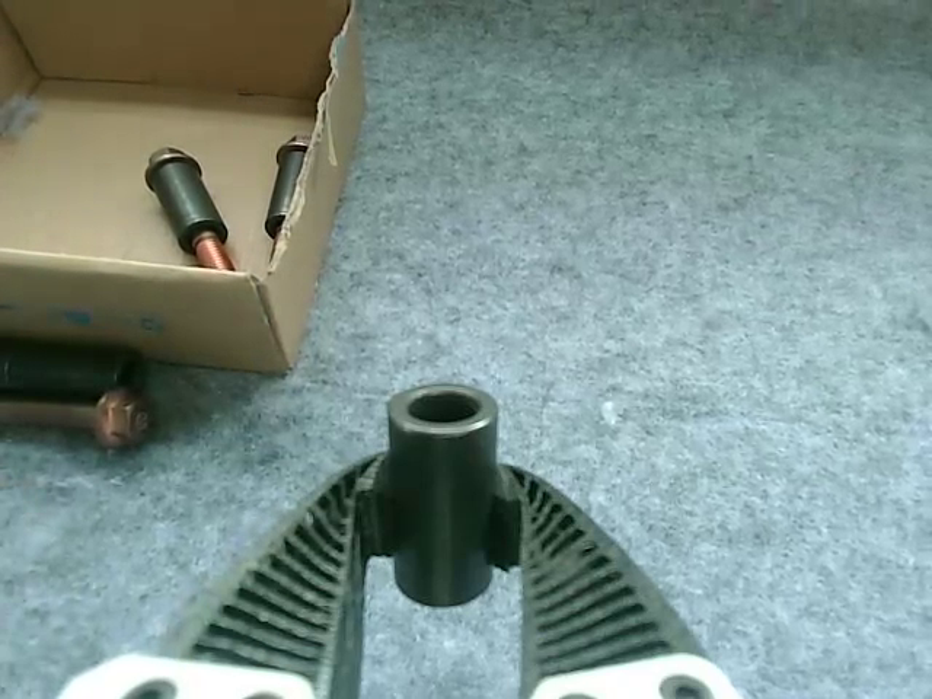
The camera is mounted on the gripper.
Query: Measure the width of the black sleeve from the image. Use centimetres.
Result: 1.9 centimeters
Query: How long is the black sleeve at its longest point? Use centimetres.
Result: 3.8 centimeters
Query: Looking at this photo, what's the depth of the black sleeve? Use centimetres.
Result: 10.2 centimeters
